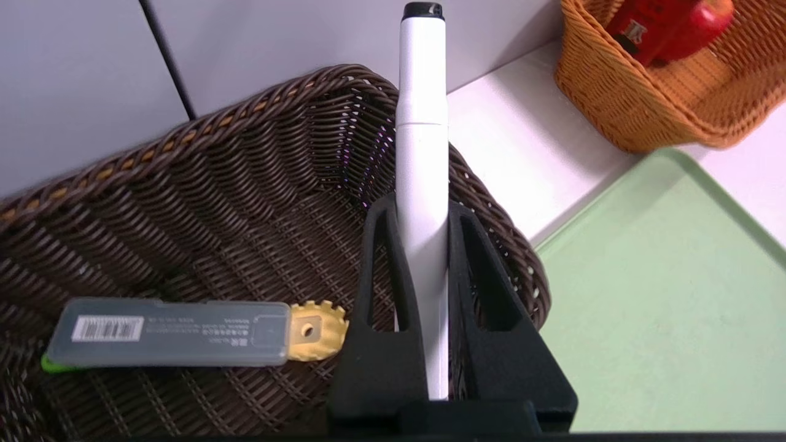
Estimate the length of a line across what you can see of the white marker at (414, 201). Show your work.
Physical size: about 2.0 cm
Edges: (396, 201), (447, 201)
Size in the image = 447 - 396 = 51 px
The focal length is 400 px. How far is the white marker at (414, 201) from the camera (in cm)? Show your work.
Depth = focal length * physical size / size in the image = 400 * 2.0 / 51 = 15.7 cm
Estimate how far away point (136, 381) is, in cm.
24.5
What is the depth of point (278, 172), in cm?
27.5
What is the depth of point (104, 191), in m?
0.198
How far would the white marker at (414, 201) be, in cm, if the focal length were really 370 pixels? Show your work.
Depth = focal length * physical size / size in the image = 370 * 2.0 / 51 = 14.5 cm
